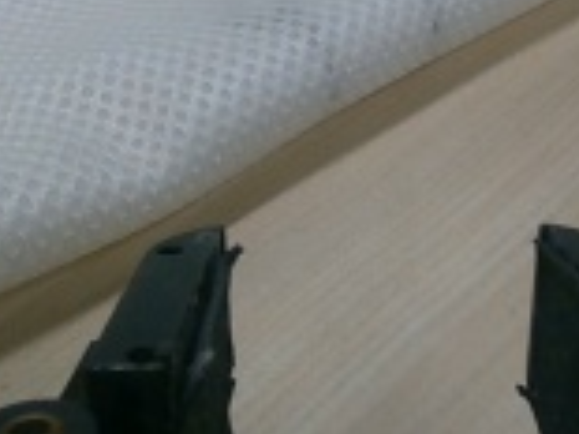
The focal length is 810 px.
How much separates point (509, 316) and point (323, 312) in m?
0.039

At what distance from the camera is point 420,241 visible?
17.6 centimetres

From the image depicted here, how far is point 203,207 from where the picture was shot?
17.8cm

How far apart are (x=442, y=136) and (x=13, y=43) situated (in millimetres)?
102

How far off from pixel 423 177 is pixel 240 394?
0.221 ft

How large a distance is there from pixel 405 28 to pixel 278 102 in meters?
0.040

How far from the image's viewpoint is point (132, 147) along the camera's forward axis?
0.163 metres

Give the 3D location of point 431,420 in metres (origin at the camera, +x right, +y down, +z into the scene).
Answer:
(0.027, 0.038, 0.151)

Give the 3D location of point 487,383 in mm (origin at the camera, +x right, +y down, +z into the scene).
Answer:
(39, 33, 157)

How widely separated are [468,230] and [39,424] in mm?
125

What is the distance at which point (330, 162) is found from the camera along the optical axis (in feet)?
0.615

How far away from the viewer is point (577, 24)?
221 mm

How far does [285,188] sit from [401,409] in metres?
0.057

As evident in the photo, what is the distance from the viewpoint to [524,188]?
18.6cm

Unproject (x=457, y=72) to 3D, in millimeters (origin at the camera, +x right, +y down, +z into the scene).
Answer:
(43, -37, 208)

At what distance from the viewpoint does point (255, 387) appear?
0.154 m

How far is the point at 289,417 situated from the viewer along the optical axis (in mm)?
151

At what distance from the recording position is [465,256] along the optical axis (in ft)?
0.571
